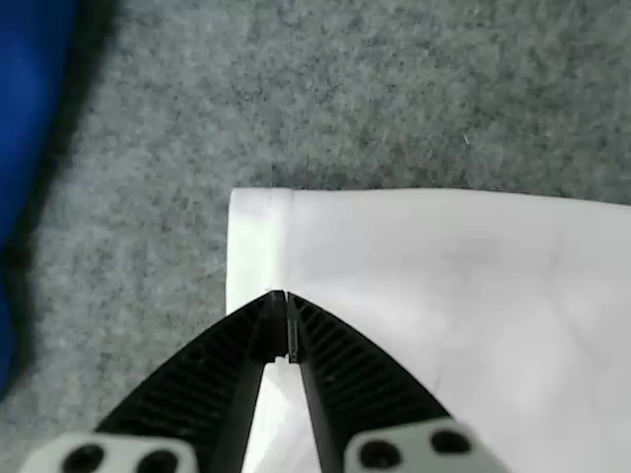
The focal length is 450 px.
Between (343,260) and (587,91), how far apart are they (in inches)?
3.54

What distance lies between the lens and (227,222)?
14.8cm

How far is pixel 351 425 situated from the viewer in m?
0.081

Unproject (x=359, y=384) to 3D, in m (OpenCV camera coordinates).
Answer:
(0.011, 0.031, 0.091)

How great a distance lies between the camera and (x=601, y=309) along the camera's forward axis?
14.3cm

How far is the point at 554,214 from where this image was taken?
144mm

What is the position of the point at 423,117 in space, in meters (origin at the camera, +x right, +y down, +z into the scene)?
(0.037, -0.035, 0.139)

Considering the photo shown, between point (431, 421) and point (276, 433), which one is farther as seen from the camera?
point (276, 433)

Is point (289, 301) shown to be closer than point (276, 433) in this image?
Yes

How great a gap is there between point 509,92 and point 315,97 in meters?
0.059

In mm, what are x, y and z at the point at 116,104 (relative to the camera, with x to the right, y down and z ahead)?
(-57, -39, 138)

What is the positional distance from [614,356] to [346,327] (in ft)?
0.319

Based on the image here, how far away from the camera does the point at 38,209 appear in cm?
14.7

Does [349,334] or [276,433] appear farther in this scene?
[276,433]

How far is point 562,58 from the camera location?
0.134m

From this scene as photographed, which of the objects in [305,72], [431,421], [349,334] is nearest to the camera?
[431,421]

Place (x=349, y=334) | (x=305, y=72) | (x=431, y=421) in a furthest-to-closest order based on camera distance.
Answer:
(x=305, y=72) > (x=349, y=334) > (x=431, y=421)

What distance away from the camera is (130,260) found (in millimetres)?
151

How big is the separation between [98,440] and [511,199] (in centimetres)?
13.0

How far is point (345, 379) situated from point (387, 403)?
0.011 meters

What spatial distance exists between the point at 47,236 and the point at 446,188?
5.19 inches

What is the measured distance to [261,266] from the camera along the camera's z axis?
147mm

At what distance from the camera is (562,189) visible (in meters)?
0.144
